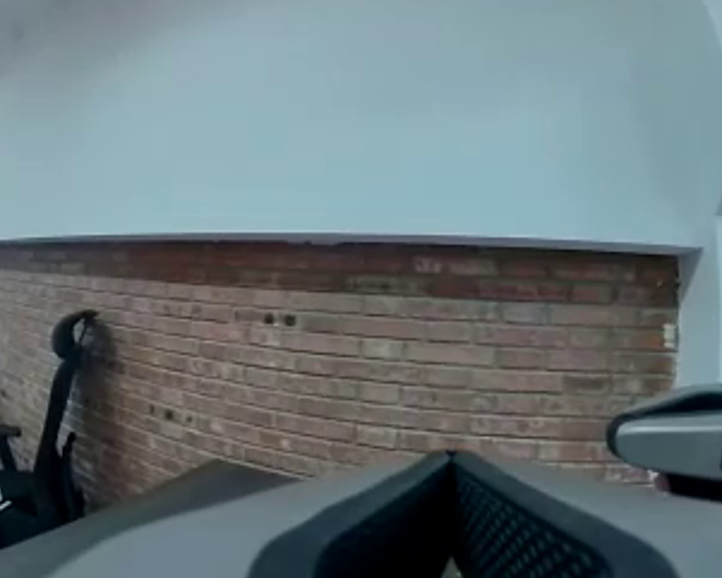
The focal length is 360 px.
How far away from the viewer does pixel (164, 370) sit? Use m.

1.217 m or so.

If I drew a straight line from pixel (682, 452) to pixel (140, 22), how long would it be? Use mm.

Just about 2160 mm.

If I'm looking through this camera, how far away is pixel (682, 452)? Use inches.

Roughly 5.5 in from the viewpoint.

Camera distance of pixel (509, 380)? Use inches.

Approximately 33.1 in.

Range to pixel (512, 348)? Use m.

Close to 0.847 m.

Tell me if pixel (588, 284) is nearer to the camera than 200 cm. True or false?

True.

